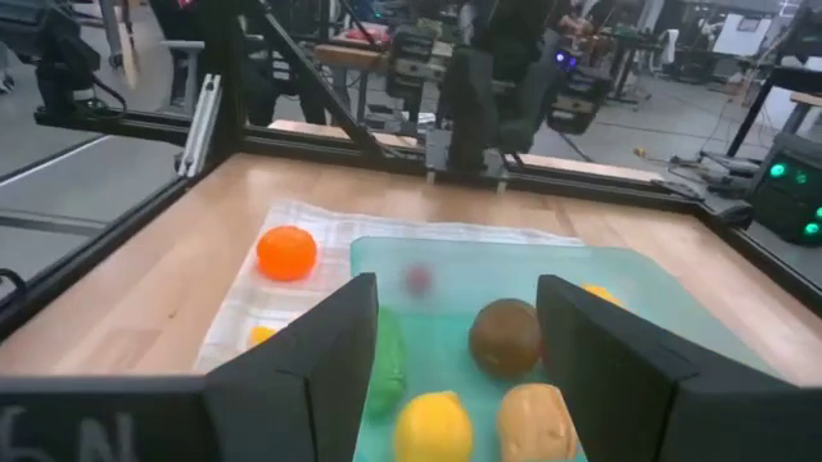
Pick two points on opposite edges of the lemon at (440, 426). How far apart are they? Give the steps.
Real size ≈ 4.0 cm
Edges: (396, 426), (470, 426)
Size in pixels = 470 - 396 = 74 px
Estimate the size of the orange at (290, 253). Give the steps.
Real size ≈ 5.0 cm
Edges: (257, 253), (316, 253)
Size in pixels = 316 - 257 = 59 px
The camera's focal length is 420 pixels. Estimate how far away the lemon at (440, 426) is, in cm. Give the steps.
Distance from the camera = focal length · real size / size in pixels = 420 · 4.0 / 74 = 22.7 cm
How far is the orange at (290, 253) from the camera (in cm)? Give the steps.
Distance from the camera = focal length · real size / size in pixels = 420 · 5.0 / 59 = 35.6 cm
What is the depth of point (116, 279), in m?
0.35
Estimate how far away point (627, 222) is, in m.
0.59
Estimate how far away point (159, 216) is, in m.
0.45
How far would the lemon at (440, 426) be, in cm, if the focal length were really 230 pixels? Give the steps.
Distance from the camera = focal length · real size / size in pixels = 230 · 4.0 / 74 = 12.4 cm
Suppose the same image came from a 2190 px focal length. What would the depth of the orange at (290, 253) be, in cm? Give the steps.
Distance from the camera = focal length · real size / size in pixels = 2190 · 5.0 / 59 = 185.6 cm
